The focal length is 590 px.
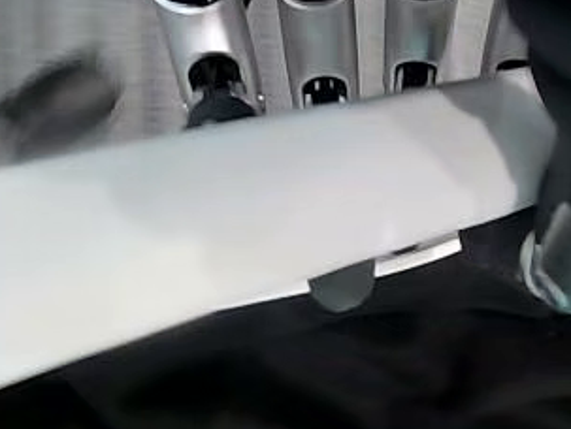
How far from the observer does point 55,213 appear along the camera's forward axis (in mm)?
83

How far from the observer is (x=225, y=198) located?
0.276 ft

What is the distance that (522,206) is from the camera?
0.094 meters

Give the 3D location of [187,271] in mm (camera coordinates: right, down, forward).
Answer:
(-13, 8, 87)

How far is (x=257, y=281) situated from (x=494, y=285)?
0.096 meters

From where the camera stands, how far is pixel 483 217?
0.096 metres

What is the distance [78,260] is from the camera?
0.083m

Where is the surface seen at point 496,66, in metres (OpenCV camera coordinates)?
(0.037, -0.026, 0.098)

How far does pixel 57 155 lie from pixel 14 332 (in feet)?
0.079

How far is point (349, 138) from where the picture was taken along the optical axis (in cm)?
8.7

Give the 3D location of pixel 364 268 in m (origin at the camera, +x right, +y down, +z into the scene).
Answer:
(0.015, 0.010, 0.108)

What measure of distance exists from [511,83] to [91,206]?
0.065 m

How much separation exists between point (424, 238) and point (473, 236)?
14 mm

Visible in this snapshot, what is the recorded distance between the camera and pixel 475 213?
9.4cm

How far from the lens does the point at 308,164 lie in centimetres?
8.6

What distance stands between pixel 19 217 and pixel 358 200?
0.045m

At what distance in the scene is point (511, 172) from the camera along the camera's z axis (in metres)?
0.091
